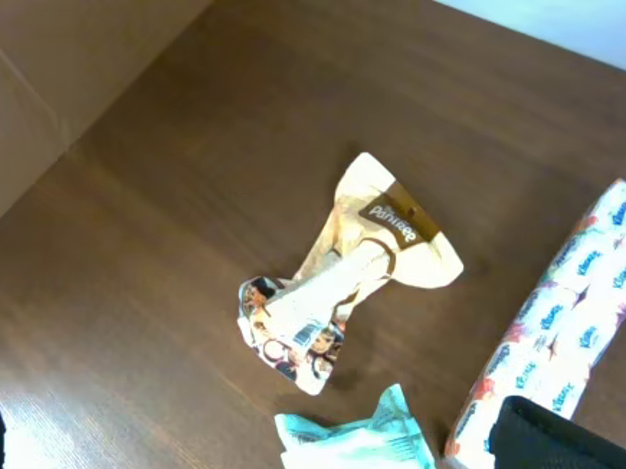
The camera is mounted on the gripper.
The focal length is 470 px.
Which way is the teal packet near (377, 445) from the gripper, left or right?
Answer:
The answer is right.
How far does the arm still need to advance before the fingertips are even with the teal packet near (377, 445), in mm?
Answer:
Still 192 millimeters.
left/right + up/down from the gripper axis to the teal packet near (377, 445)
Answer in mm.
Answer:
The gripper should go 87 millimeters right and 217 millimeters down.
